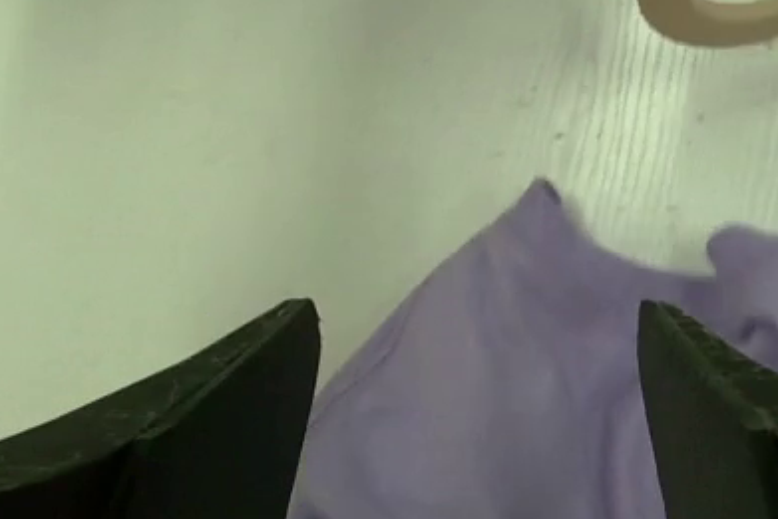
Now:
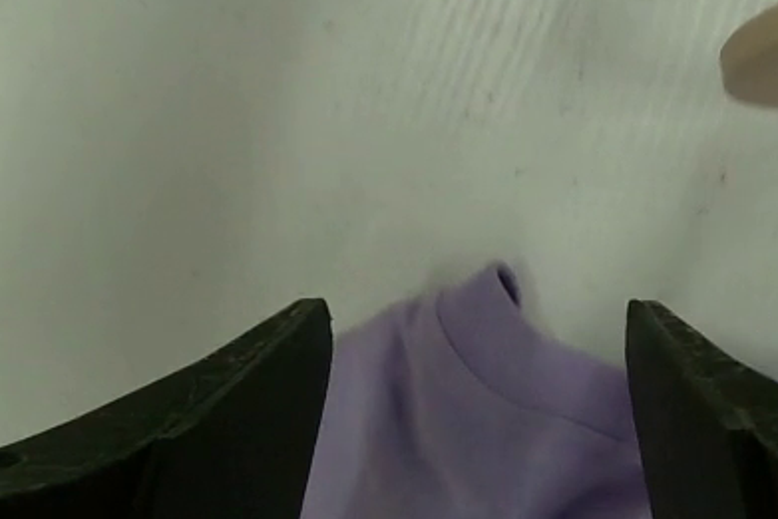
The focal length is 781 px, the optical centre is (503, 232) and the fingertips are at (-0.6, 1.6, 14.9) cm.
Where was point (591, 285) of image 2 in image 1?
[623, 206]
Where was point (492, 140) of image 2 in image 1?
[538, 117]
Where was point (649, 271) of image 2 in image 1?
[662, 190]
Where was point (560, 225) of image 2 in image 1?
[593, 165]
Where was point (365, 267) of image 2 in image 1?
[456, 215]
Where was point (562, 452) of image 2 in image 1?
[618, 340]
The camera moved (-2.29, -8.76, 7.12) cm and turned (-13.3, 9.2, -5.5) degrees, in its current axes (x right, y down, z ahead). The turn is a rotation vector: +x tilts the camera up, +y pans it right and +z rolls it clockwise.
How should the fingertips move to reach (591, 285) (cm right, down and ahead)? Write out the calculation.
Match in image 1: (623, 206)
Lens distortion: small
Without the rotation = (623, 206) rotated by (13.3, -9.2, 5.5) degrees = (509, 27)
Disparity in y = 27 - 285 = -258 px
Pixels from centre = 27 - 232 = -205 px
Depth = (focal length · move down - pixels from centre · move ahead) / disparity = (781 · (-8.76) - (-205) · 7.12) / (-258) = (-6841.56 - (-1459.6)) / (-258) = -5381.96 / (-258) = 20.9 cm
Right of the camera = (x - centre x) · depth / focal length = (591 - 503) · 20.9 / 781 = 2.4 cm
Down from the camera = (y - centre y) · depth / focal length = (285 - 232) · 20.9 / 781 = 1.4 cm
From the fingertips = (right, down, depth) - fingertips = (2.4, 1.4, 20.9) - (-0.6, 1.6, 14.9) = (3.0, -0.2, 6.0) cm
Between the fingers? no
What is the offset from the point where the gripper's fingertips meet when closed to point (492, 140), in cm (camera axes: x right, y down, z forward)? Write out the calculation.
Match in image 1: (538, 117)
Lens distortion: small
Without the rotation = (538, 117) rotated by (13.3, -9.2, 5.5) degrees = (431, -82)
Disparity in y = -82 - 140 = -222 px
Pixels from centre = -82 - 232 = -314 px
Depth = (focal length · move down - pixels from centre · move ahead) / disparity = (781 · (-8.76) - (-314) · 7.12) / (-222) = (-6841.56 - (-2235.68)) / (-222) = -4605.88 / (-222) = 20.7 cm
Right of the camera = (x - centre x) · depth / focal length = (492 - 503) · 20.7 / 781 = -0.3 cm
Down from the camera = (y - centre y) · depth / focal length = (140 - 232) · 20.7 / 781 = -2.4 cm
From the fingertips = (right, down, depth) - fingertips = (-0.3, -2.4, 20.7) - (-0.6, 1.6, 14.9) = (0.3, -4.0, 5.8) cm
Between the fingers? no
